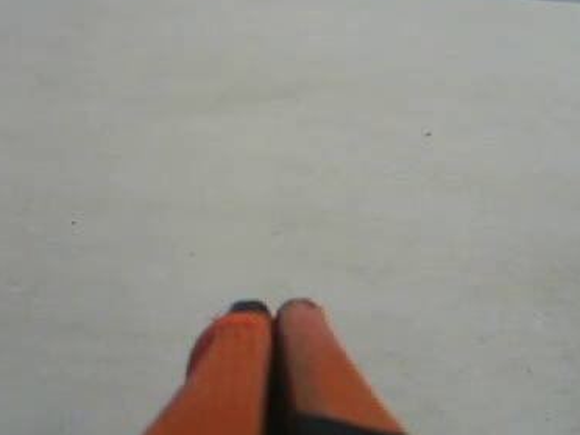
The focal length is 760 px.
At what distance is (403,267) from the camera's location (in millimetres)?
372

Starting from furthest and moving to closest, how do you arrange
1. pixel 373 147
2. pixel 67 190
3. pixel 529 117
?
pixel 529 117 > pixel 373 147 > pixel 67 190

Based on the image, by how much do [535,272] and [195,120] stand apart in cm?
20.8

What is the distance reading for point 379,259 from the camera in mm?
375

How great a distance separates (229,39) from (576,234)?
0.887 feet

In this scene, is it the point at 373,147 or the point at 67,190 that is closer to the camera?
the point at 67,190

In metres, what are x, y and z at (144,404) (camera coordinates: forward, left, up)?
(0.303, 0.056, -0.072)

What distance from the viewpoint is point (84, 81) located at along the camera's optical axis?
0.480 meters

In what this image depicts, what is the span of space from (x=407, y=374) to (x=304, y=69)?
25.3cm

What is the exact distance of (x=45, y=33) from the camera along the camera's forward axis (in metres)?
0.526

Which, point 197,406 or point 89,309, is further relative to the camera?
point 89,309

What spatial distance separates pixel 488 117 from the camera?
1.583 feet

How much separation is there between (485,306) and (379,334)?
5.4 centimetres

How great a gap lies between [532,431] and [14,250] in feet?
0.779

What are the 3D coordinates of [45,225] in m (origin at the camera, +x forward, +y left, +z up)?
(0.375, 0.119, -0.004)

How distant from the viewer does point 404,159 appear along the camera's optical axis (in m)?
0.440

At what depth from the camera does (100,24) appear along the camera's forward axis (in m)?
0.544

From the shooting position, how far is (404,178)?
16.82 inches

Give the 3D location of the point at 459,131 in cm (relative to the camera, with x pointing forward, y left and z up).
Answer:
(46.7, -10.3, 5.2)

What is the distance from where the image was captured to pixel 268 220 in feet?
1.284

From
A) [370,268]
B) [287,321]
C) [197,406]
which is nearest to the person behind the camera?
[197,406]

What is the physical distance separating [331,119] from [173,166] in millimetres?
106

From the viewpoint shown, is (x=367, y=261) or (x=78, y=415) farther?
(x=367, y=261)
